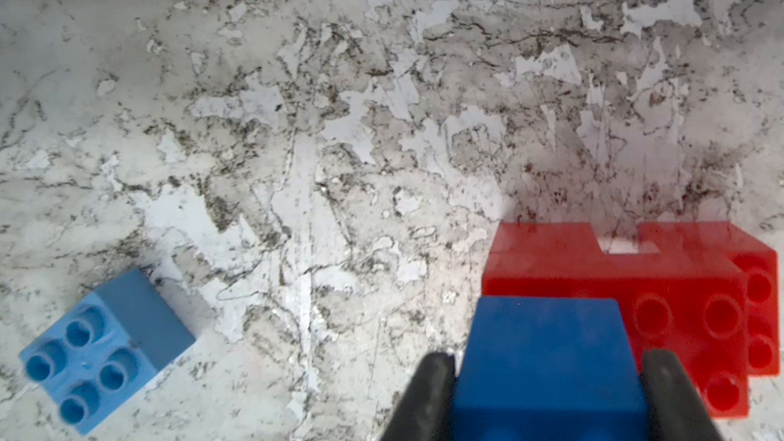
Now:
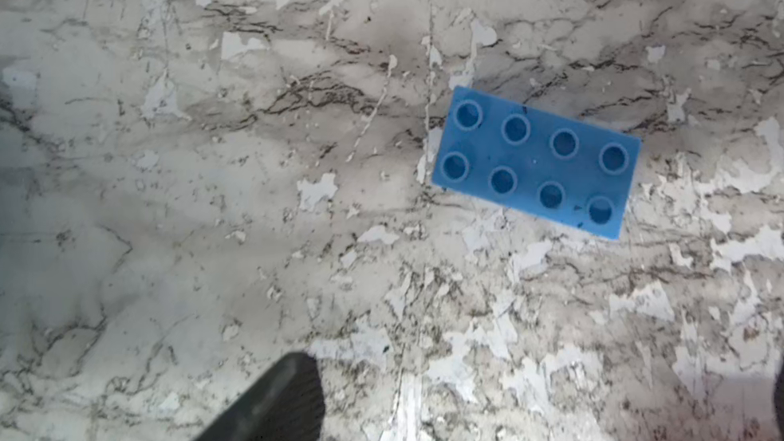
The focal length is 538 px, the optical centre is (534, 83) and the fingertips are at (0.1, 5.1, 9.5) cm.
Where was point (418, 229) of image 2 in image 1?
out of view
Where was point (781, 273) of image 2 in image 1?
[690, 40]
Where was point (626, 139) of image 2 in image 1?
out of view
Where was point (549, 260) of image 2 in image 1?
[455, 19]
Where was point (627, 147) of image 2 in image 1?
out of view
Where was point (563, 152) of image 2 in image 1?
out of view
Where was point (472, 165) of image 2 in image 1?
out of view
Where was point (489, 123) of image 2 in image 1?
out of view
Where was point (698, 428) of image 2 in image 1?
[598, 191]
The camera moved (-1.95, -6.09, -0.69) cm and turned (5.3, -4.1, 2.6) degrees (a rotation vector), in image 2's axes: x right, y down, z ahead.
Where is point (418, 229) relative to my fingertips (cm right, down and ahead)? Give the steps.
Same point in image 1: out of view, so can't triangulate
Depth ≈ 19.5 cm
Right of the camera ≈ -4.2 cm
Down from the camera ≈ 4.9 cm
Offset = (right, down, depth) - fingertips = (-4.2, 4.9, 19.5) - (0.1, 5.1, 9.5) = (-4.3, -0.2, 10.0) cm
Between the fingers? no
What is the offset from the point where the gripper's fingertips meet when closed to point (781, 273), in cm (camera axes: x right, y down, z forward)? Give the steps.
Same point in image 1: (690, 40)
Lens distortion: small, but non-square pixels can throw off triangulation
Depth ≈ 18.5 cm
Right of the camera ≈ 8.5 cm
Down from the camera ≈ 6.1 cm
Offset = (right, down, depth) - fingertips = (8.5, 6.1, 18.5) - (0.1, 5.1, 9.5) = (8.4, 1.0, 9.0) cm
Between the fingers? no
